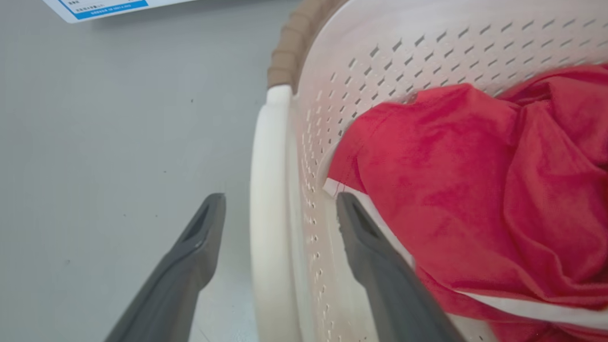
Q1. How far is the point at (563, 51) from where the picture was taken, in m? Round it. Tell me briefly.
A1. 0.18 m.

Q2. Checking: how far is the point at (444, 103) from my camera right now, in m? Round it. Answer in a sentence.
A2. It's roughly 0.21 m from the lens.

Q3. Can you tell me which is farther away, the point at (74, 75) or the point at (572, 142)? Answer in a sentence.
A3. I think the point at (74, 75).

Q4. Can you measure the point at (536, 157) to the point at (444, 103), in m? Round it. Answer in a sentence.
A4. My estimate is 0.07 m.

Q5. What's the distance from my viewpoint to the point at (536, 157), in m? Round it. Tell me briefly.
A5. Somewhere near 0.18 m.

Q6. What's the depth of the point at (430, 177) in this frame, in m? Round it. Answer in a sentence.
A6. It's 0.21 m away.

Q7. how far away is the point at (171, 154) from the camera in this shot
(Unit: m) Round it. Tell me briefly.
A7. About 0.24 m.

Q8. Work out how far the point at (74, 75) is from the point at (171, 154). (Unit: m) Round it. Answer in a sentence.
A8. It comes to 0.14 m.

